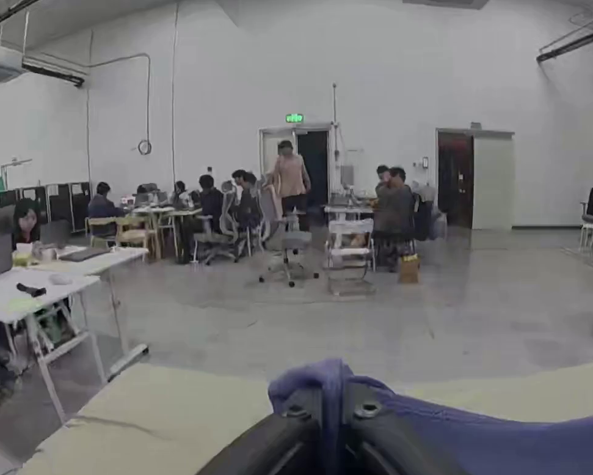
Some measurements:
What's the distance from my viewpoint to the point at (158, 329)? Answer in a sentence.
The distance between the lens and the point at (158, 329) is 2.72 metres.

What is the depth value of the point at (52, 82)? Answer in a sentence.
From where the picture was taken, the point at (52, 82) is about 7.20 metres away.

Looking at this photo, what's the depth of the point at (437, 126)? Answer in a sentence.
The point at (437, 126) lies at roughly 6.20 metres from the camera.

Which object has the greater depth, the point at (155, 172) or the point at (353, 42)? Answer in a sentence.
Of the point at (155, 172) and the point at (353, 42), the more distant from the viewpoint is the point at (155, 172).

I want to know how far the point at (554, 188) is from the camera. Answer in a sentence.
The point at (554, 188) has a depth from the camera of 5.97 metres.

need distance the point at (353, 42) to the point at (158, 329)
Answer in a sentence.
The distance of the point at (353, 42) from the point at (158, 329) is about 6.18 metres.

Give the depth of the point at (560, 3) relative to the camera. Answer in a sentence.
Seen from the camera, the point at (560, 3) lies at a depth of 5.01 metres.

